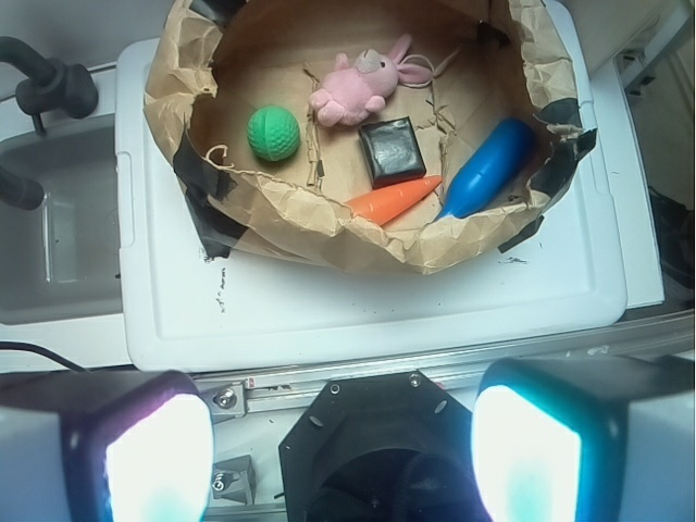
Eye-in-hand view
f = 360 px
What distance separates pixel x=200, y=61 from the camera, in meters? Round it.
0.20 meters
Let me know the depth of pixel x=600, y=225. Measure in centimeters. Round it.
29 centimeters
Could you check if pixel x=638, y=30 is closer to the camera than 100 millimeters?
No
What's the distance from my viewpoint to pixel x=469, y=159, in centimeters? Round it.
28 centimeters
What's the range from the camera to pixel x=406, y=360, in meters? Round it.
0.28 meters
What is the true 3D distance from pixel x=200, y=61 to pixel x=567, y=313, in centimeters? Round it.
32 centimeters
